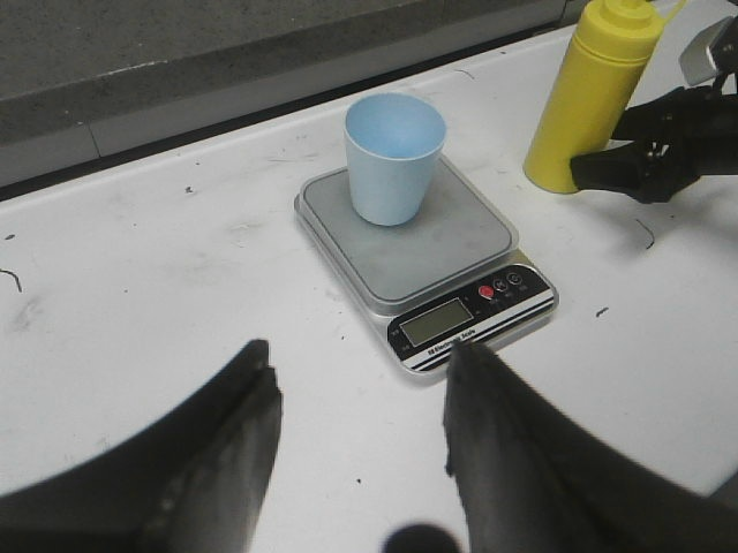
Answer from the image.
**Question:** With y measured upward from the image's bottom edge, is the y of the yellow squeeze bottle near (616, 37) greater than the y of the pale blue cup?
**Answer:** yes

**Question:** If the arm carries something sideways from the pale blue cup to the yellow squeeze bottle near (616, 37), which direction does it move across the picture, right or left?
**Answer:** right

**Question:** If the pale blue cup got shoved away from the yellow squeeze bottle near (616, 37), would it move to the right from the camera's view?
**Answer:** no

